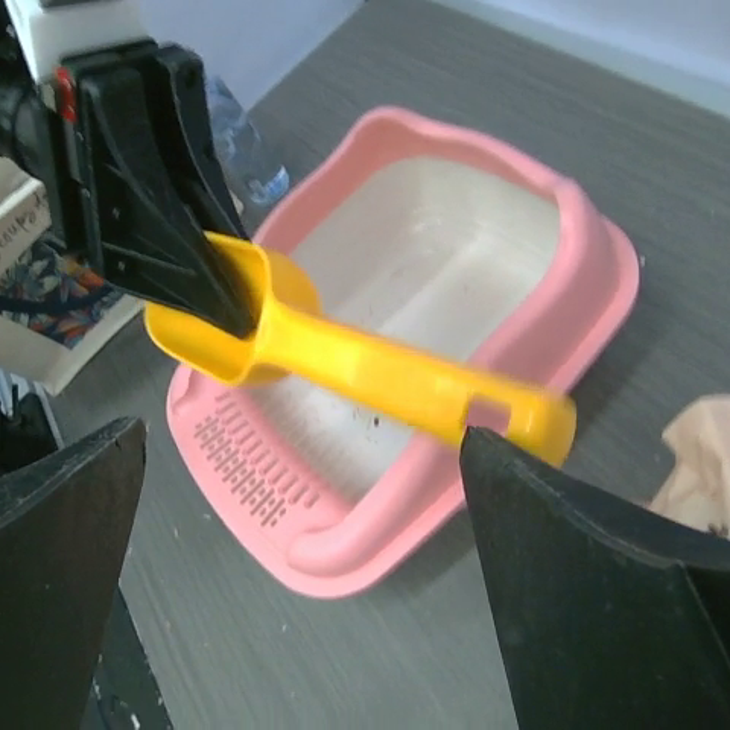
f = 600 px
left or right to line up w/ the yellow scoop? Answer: Right
